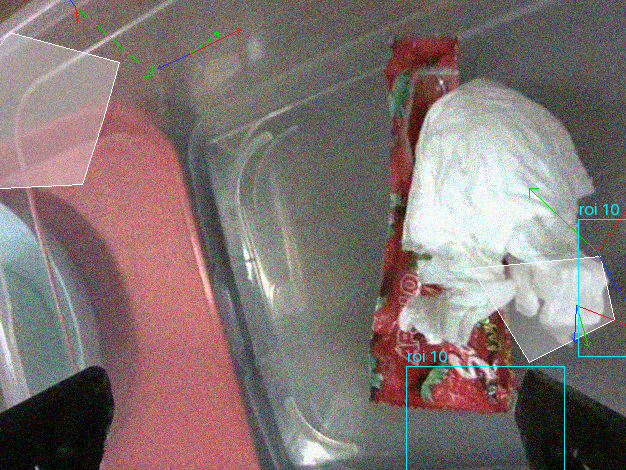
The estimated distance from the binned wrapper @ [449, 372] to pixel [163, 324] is 14.3 centimeters.
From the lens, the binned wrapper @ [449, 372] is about 15.5 centimeters away.
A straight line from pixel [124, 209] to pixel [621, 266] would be 22.2 centimeters long.
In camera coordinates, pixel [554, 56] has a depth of 14.8 centimeters.
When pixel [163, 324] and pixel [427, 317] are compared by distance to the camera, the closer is pixel [427, 317].
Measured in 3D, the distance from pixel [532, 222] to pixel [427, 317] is 4.9 centimeters.
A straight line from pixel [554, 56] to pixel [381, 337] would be 11.9 centimeters long.
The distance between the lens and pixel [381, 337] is 16.1 centimeters.
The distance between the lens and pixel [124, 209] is 22.2 centimeters.
